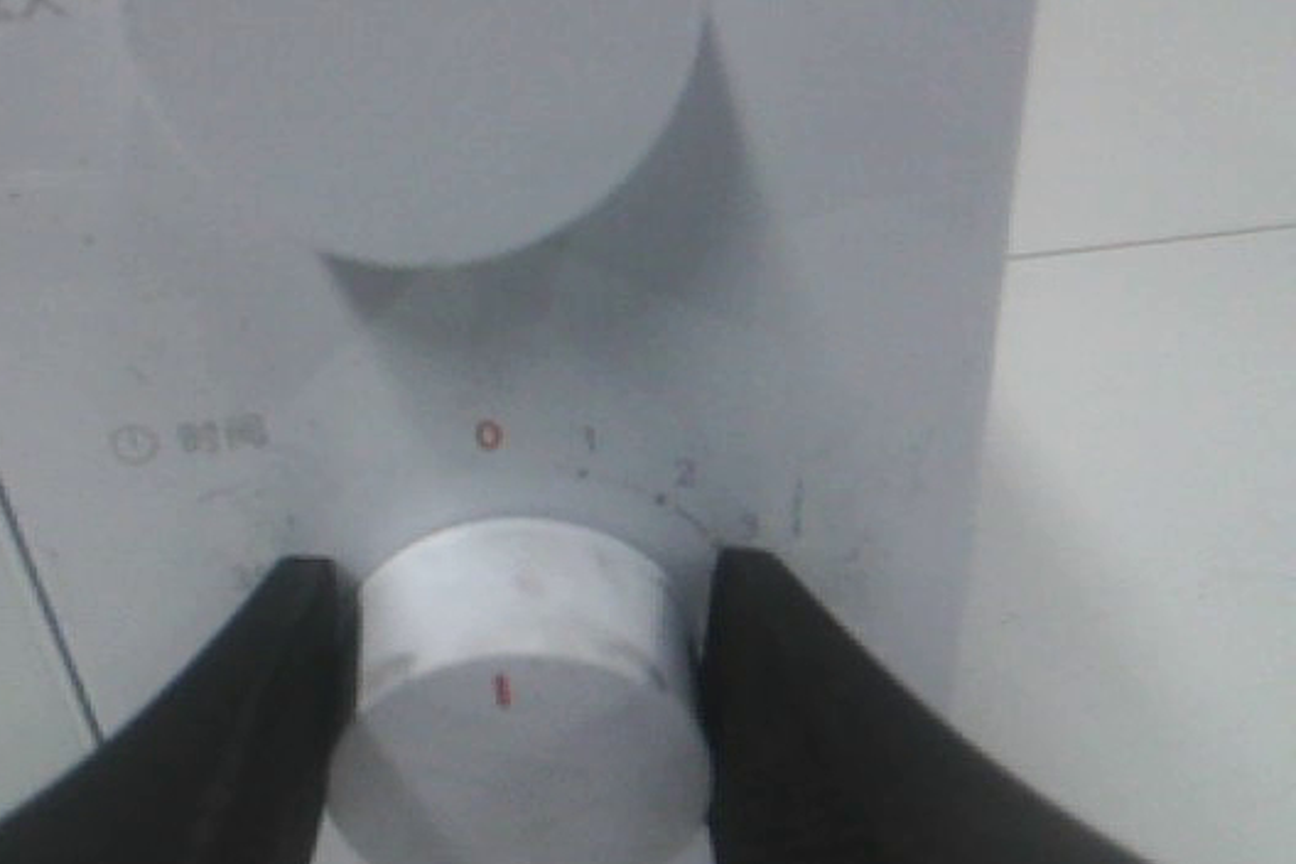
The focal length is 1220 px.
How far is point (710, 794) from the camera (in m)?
0.114
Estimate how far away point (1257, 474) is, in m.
0.308
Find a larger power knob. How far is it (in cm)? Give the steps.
Position in the image: (408, 15)
Edge pixels: (123, 24), (698, 24)
Size in pixels = 698 − 123 = 575 px
True size ≈ 3.7 cm
Depth = focal length × true size ÷ size in pixels = 1220 × 3.7 ÷ 575 = 7.9 cm
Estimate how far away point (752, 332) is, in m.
0.110
